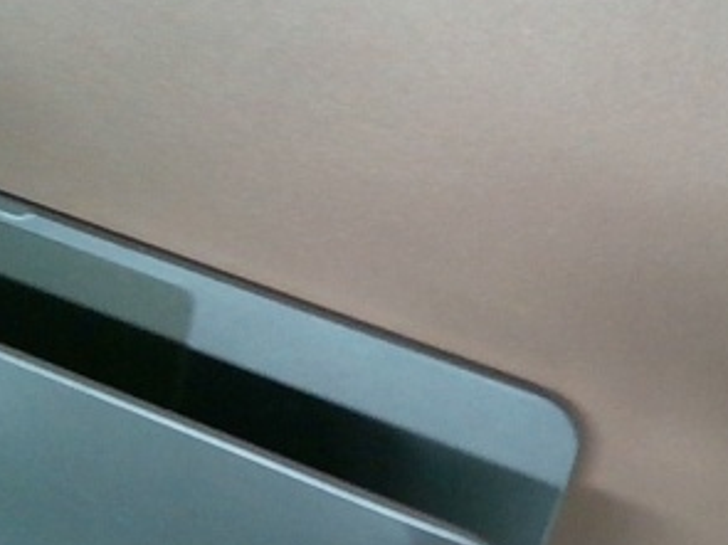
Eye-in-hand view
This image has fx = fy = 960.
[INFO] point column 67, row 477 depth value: 171 millimetres
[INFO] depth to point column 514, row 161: 183 millimetres
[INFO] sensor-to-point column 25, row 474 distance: 174 millimetres
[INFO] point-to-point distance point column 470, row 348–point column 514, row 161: 39 millimetres
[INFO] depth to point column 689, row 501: 184 millimetres
